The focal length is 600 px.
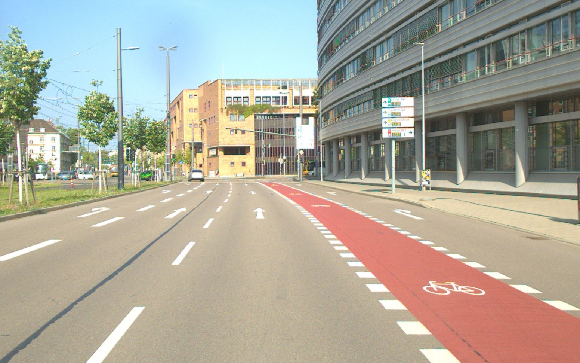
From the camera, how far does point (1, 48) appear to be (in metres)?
21.4

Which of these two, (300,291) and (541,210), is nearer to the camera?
(300,291)

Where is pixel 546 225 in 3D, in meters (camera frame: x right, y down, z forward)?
(6.77, 1.10, 16.10)

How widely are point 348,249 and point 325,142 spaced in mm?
59221

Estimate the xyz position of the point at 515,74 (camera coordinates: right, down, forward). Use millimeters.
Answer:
(10435, -4699, 28013)

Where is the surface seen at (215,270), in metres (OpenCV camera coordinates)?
(-1.13, 1.27, 9.05)

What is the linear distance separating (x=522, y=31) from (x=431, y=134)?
12.4 meters

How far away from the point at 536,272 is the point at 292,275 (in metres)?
3.75

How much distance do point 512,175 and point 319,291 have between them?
2528cm

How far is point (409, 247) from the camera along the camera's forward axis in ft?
39.0

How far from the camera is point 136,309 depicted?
6.55 meters

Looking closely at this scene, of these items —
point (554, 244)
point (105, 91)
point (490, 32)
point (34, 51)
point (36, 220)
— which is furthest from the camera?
point (105, 91)

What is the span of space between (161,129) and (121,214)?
38017mm

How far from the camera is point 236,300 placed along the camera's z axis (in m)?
7.08

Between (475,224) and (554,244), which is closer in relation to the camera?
(554,244)

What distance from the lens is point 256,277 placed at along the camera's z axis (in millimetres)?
8524

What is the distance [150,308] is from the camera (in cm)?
653

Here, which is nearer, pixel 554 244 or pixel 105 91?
pixel 554 244

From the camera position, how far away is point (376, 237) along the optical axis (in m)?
13.4

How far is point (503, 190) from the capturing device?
1185 inches

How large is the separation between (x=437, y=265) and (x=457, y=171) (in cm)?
2627

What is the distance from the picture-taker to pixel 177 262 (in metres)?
9.81

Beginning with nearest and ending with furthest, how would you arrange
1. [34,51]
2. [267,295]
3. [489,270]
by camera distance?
[267,295] < [489,270] < [34,51]
